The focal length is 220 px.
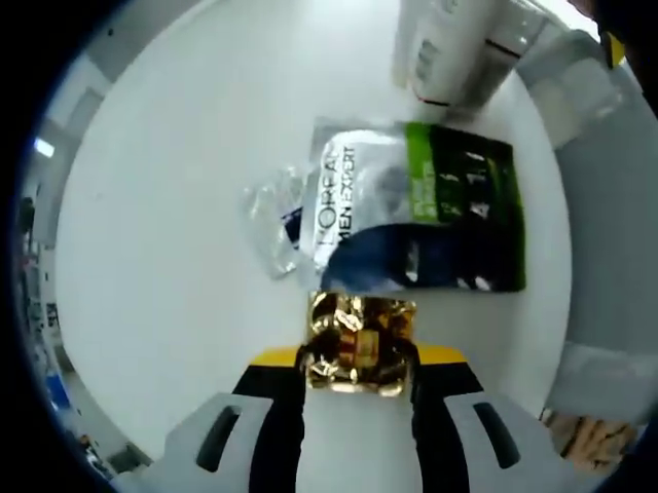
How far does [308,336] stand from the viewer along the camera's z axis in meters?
0.122

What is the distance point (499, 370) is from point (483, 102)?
0.195m

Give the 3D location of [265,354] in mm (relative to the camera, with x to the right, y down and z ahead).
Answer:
(-38, 46, 87)

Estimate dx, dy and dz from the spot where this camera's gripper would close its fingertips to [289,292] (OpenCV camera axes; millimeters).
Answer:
(-33, -27, 2)

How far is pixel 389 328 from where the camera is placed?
117 mm

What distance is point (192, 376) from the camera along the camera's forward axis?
0.401 ft

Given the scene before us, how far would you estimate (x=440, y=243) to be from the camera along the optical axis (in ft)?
0.401

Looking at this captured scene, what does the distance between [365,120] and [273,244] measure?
0.106 metres

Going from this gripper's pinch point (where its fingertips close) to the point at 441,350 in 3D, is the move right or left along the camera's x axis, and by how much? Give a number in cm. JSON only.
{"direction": "right", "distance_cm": 4.5}

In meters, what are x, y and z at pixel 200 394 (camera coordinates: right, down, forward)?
(-0.123, 0.118, 0.120)

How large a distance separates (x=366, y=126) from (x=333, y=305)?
0.120 m

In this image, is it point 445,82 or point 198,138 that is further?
point 198,138

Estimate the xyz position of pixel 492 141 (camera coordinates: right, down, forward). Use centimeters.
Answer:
(11.4, -8.9, 12.9)

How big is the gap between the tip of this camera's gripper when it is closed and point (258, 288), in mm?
61

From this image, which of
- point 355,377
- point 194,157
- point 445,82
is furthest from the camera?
point 194,157

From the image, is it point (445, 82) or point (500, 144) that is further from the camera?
point (500, 144)

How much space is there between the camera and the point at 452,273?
0.121 metres

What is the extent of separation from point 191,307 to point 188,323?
14 mm

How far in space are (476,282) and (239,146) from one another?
19.3cm

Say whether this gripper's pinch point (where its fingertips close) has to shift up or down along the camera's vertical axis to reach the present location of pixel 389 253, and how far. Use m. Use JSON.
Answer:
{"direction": "up", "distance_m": 0.050}

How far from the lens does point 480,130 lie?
13.3 centimetres

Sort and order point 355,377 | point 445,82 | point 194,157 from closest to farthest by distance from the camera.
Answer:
point 445,82 < point 355,377 < point 194,157

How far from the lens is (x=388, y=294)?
0.404 feet

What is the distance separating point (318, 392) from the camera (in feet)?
0.392

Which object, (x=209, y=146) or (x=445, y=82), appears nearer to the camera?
(x=445, y=82)

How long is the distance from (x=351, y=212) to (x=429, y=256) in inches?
2.08

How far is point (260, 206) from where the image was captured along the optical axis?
132 mm
